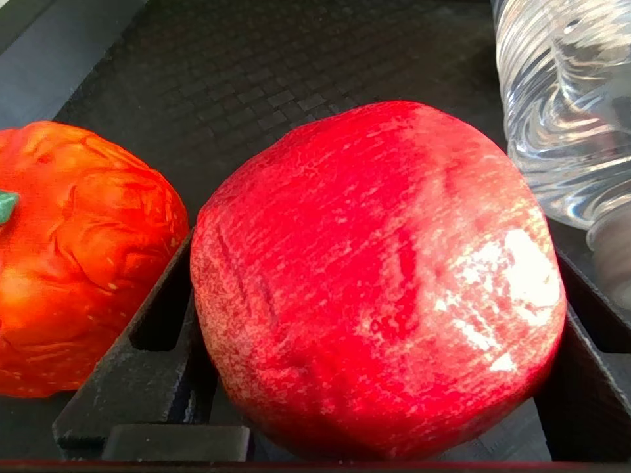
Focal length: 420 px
Camera-to-spot at pixel (x=279, y=28) range? Use a full sentence.
=> From where the picture was taken, the spot at pixel (x=279, y=28) is about 23.4 centimeters away.
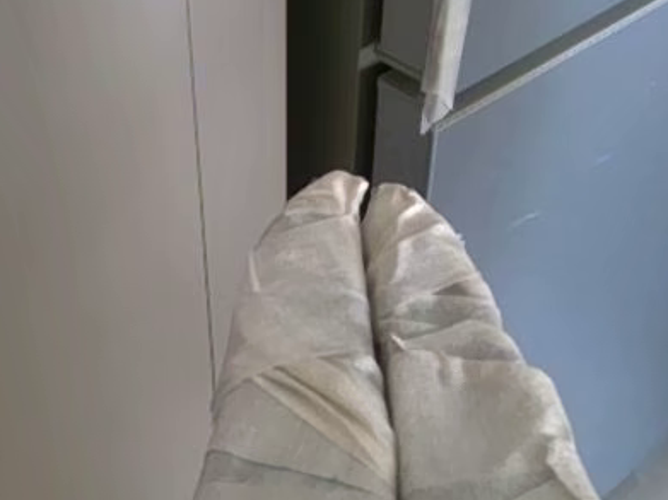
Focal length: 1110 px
Camera-to-spot at pixel (x=135, y=209) range? Use a full sentence.
=> From where the picture was taken, the spot at pixel (x=135, y=209) is about 62.4 centimeters away.
